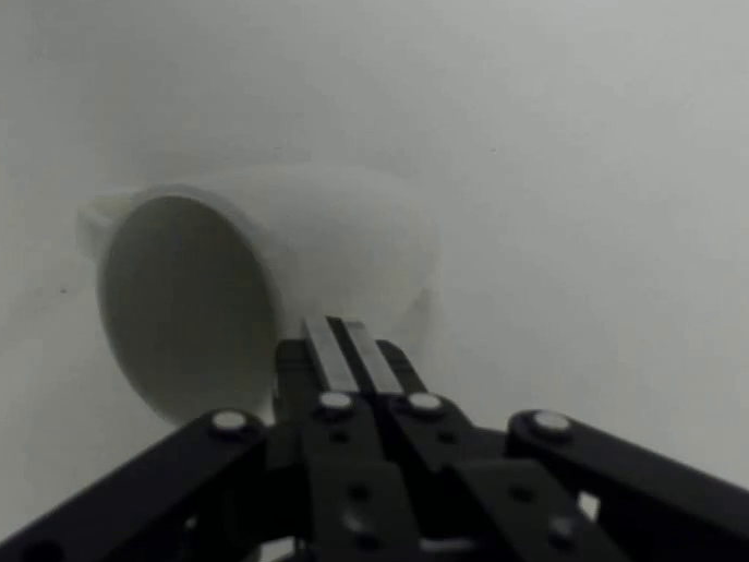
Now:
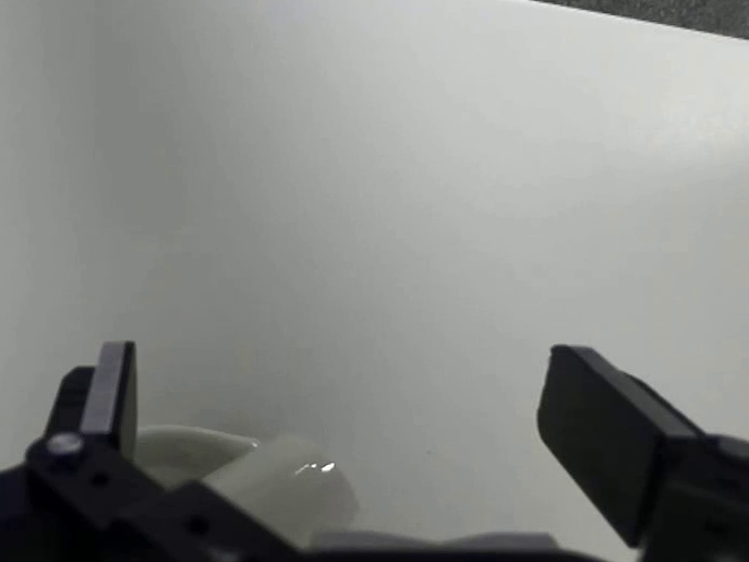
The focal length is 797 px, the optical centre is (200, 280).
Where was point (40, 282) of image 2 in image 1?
out of view
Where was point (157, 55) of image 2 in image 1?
out of view
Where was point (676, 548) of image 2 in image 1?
on the gripper
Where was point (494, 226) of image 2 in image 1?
out of view
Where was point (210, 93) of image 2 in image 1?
out of view
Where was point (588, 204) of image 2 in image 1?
out of view
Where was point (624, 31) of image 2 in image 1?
out of view
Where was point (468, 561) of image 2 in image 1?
on the gripper
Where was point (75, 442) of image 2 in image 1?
on the gripper
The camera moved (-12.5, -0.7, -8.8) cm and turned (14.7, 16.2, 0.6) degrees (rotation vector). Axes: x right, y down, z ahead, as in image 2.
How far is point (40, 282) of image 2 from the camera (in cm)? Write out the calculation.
Same point in image 1: out of view, so can't triangulate
Depth by eye ≈ 32.2 cm
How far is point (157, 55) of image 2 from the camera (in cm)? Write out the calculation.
Same point in image 1: out of view, so can't triangulate
Depth by eye ≈ 33.2 cm
